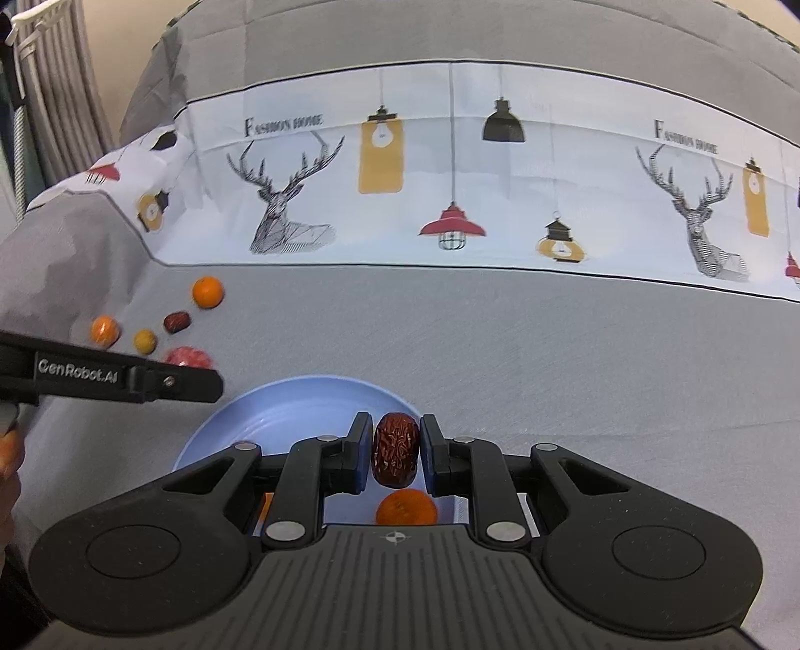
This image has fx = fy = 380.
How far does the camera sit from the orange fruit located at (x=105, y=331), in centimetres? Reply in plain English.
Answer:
Roughly 35.5 centimeters from the viewpoint.
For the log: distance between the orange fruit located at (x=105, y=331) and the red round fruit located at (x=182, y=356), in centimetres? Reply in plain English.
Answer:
approx 28.6 centimeters
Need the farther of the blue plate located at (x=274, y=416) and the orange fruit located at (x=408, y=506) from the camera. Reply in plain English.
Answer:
The more distant is the blue plate.
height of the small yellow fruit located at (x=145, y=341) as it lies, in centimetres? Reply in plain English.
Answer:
I'd say 2.2 centimeters.
